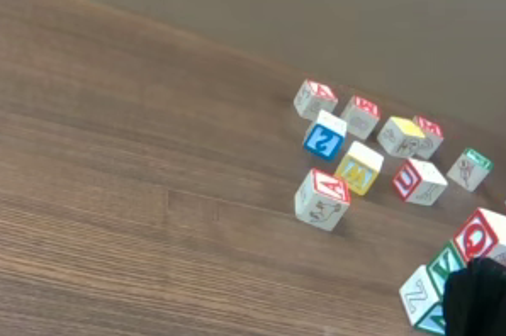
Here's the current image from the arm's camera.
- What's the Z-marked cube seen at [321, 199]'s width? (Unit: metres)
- about 0.038 m
